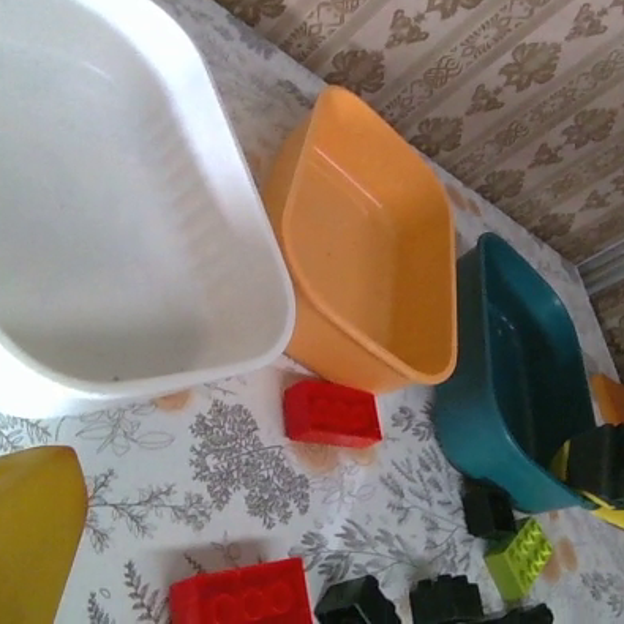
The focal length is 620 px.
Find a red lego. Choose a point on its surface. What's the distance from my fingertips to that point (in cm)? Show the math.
Where the fingertips would meet: pixel (372, 471), depth: about 9.4 cm
Red lego: pixel (329, 414), depth: about 37.4 cm
Forward = object depth - fingertip depth = 37.4 - 9.4 = 28.0 cm
Right of the fingertips: about -2.1 cm
Down from the fingertips: about 6.8 cm
Distance = sqrt(forward^2 + right^2 + down^2) = sqrt(28.0^2 + (-2.1)^2 + 6.8^2) = 28.9 cm
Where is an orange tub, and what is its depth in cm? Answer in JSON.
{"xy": [357, 206], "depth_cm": 55.3}
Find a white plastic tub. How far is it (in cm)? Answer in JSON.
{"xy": [105, 267], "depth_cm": 33.0}
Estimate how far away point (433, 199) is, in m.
0.56
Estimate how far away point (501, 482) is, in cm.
46.0
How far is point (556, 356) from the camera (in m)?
0.63
